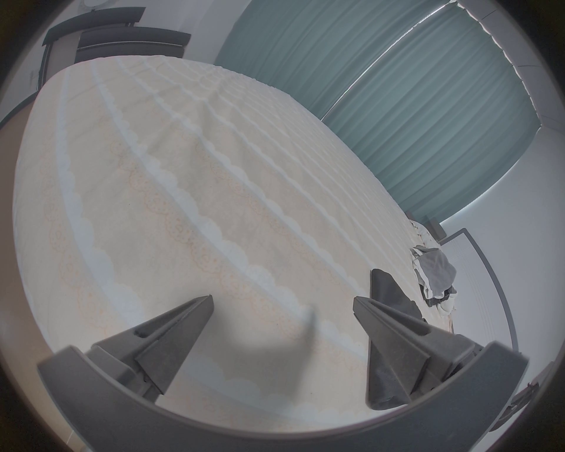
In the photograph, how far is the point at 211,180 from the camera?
0.462ft

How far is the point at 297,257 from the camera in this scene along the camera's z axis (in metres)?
0.155

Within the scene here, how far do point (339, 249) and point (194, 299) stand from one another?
0.614 ft

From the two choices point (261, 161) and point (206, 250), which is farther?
point (261, 161)

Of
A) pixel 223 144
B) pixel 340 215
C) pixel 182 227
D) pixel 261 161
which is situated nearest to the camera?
pixel 182 227

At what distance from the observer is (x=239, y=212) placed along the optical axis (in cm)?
14.2

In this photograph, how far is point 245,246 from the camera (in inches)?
5.02

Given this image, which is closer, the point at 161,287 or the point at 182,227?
the point at 161,287

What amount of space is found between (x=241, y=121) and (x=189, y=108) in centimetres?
9.7

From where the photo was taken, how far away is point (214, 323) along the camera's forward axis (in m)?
0.083

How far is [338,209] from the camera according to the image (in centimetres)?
27.4

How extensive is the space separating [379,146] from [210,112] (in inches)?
62.13

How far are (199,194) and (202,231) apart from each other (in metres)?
0.038

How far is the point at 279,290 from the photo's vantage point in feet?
0.406

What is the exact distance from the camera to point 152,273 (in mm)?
75

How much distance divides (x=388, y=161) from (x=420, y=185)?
1.439 feet

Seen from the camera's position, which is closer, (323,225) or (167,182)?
(167,182)

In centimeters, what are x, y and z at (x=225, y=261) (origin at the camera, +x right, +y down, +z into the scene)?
(-4.3, 2.7, 11.0)

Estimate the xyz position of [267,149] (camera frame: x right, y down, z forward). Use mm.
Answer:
(-24, -131, 242)

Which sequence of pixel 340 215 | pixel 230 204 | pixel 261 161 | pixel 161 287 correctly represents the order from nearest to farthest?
1. pixel 161 287
2. pixel 230 204
3. pixel 261 161
4. pixel 340 215

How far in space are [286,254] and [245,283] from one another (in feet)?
0.176

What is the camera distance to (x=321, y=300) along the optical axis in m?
0.143

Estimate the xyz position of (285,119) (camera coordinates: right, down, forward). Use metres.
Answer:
(0.012, -0.336, 0.424)
